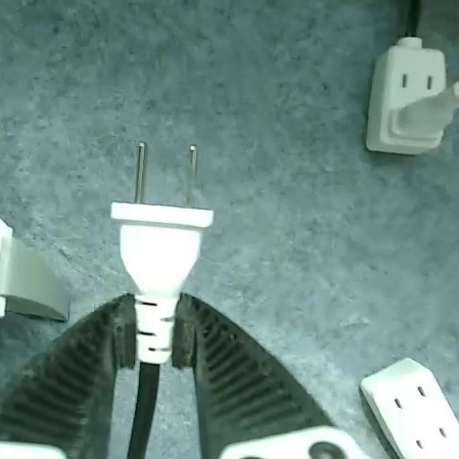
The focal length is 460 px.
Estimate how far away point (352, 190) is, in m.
0.235
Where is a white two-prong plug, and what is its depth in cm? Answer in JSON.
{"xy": [413, 105], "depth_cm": 20.6}
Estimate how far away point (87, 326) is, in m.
0.102
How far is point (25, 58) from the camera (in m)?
0.242
